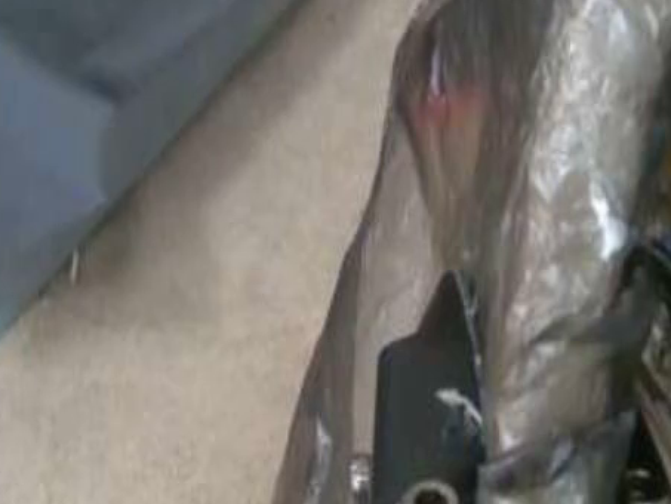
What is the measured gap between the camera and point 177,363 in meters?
0.573

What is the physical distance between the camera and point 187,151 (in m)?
0.701

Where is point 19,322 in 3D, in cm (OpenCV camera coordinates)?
(-24.9, 4.3, 59.3)

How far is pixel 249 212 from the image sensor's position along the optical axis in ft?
2.160

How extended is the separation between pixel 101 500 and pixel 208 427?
0.270 feet

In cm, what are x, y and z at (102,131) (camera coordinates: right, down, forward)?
(-14.4, -5.5, 47.1)

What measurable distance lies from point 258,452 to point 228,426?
29mm

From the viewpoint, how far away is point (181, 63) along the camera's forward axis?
638mm

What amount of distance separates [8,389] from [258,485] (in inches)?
7.90

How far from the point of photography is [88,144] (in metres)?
0.453

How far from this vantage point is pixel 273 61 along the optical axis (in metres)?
0.776

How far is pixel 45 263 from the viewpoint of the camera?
601mm

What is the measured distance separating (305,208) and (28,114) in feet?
0.913

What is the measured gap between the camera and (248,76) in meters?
0.763

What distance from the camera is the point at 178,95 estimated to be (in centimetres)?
66.2

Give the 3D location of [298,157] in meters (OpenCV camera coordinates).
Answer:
(-0.033, -0.065, 0.697)
